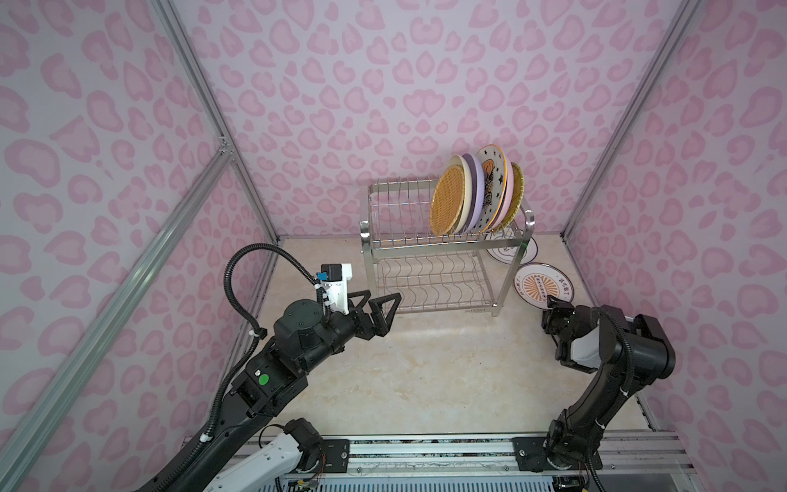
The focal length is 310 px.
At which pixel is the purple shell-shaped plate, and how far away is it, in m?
(478, 182), 0.676 m
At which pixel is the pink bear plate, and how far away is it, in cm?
(509, 198), 68.0 cm
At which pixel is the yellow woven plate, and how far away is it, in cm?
(519, 194), 70.0 cm
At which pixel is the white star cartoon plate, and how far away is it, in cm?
(492, 158), 74.2 cm
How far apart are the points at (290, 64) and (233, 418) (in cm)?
83.1
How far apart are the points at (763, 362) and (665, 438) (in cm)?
31.8
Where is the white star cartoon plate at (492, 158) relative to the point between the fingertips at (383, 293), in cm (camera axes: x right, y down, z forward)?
25.6, -31.5, 11.4
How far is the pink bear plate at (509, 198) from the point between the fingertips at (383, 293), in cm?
34.7
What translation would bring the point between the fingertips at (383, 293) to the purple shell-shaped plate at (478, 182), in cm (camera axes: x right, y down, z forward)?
20.5, -24.1, 4.8
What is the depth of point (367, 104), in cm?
89.1
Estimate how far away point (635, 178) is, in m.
0.918
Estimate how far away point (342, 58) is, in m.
0.805
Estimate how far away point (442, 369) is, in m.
0.892
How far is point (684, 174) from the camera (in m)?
0.755
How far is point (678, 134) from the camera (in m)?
0.766
